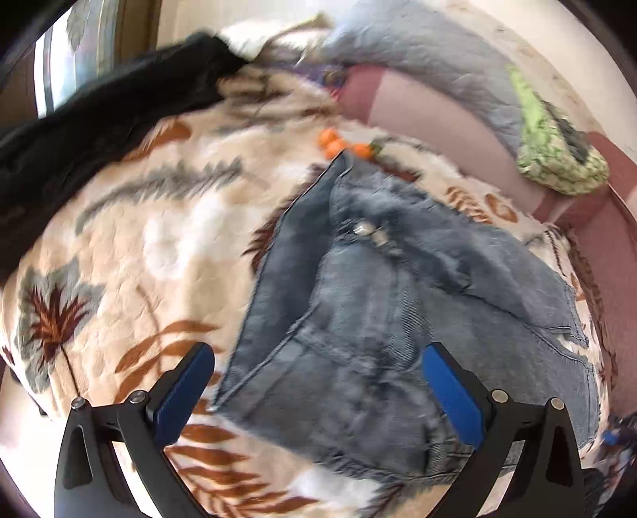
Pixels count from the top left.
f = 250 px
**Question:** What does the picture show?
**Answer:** A pair of dark gripper jaws with blue pads is in front of a folded grey-blue denim garment lying on a cream quilt printed with leaves, with other fabrics and cushions around it.

**Question:** In this image, which is closer: the surface at (182, 221) or the leaf-print blanket @ (131, 254)?
**Answer:** leaf-print blanket @ (131, 254)

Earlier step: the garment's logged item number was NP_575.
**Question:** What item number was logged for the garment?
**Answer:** The logged item number was NP_575.

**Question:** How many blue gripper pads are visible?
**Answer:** There are two blue gripper pads.

